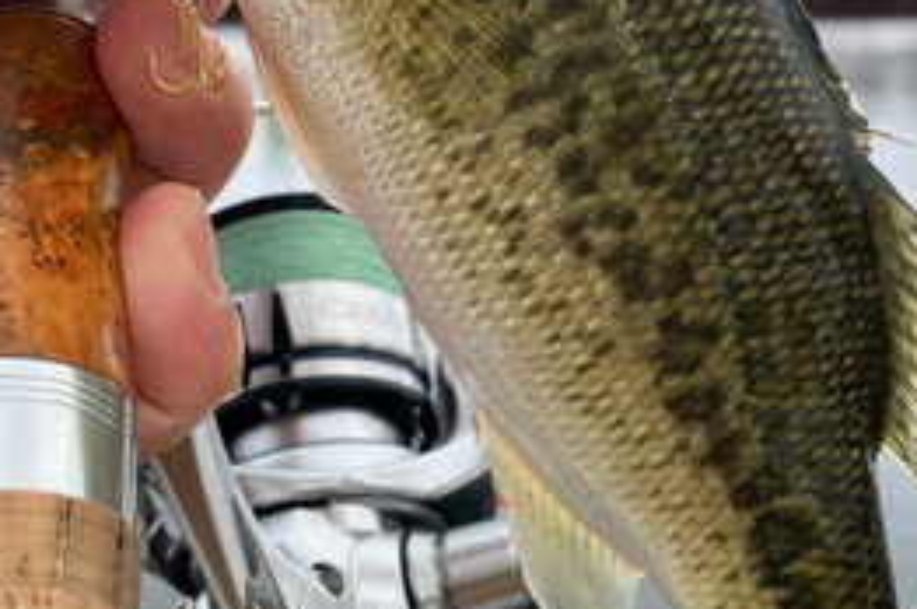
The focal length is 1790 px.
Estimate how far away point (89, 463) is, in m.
0.19
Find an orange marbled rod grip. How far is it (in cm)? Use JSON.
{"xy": [19, 204], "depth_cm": 20.4}
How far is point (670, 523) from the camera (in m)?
0.25
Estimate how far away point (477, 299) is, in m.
0.24
